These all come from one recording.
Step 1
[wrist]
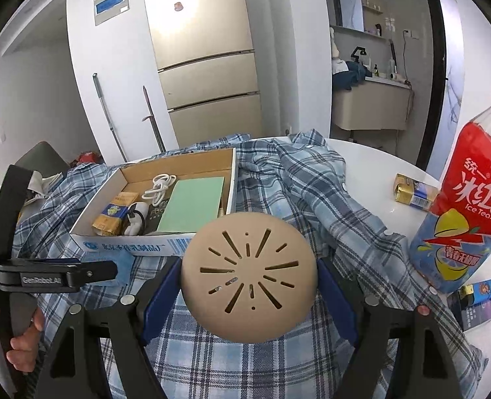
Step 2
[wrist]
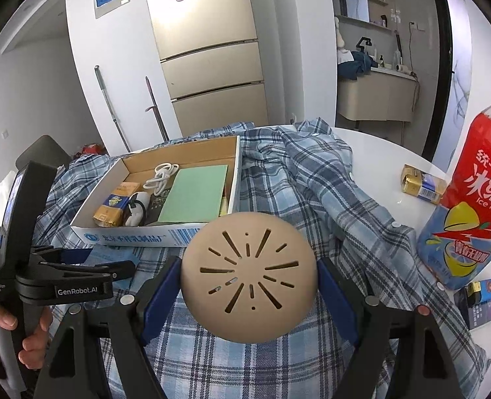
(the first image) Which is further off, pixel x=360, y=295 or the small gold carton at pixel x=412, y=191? The small gold carton at pixel x=412, y=191
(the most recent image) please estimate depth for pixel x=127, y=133 1.509 meters
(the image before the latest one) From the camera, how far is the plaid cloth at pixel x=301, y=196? 0.243 meters
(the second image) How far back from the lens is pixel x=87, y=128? 2.398 meters
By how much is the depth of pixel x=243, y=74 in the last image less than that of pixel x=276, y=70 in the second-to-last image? 0.430 meters
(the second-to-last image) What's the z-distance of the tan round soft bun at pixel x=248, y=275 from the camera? 0.100 meters
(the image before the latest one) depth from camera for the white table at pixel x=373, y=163 0.326 meters
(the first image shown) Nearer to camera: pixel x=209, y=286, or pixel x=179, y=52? Pixel x=209, y=286
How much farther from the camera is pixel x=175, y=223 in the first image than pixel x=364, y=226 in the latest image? 0.062 meters
